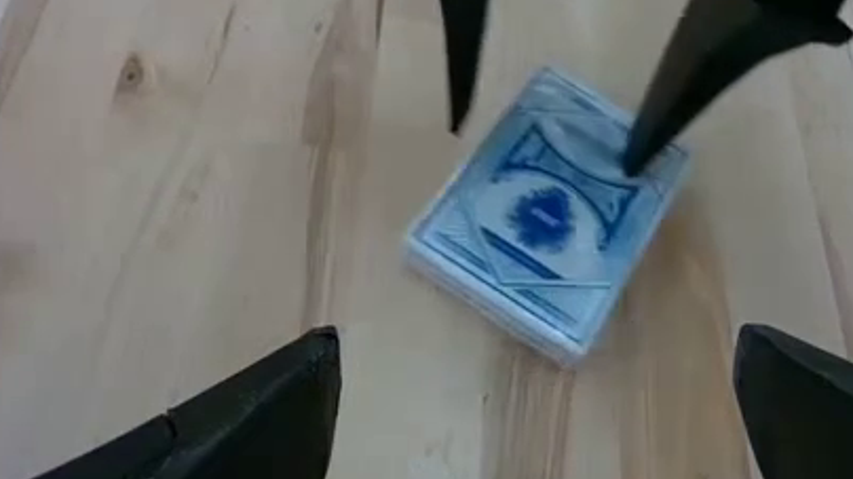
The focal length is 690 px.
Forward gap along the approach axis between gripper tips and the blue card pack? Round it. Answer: approximately 11 centimeters
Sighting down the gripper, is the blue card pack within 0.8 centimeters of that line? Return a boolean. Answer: false
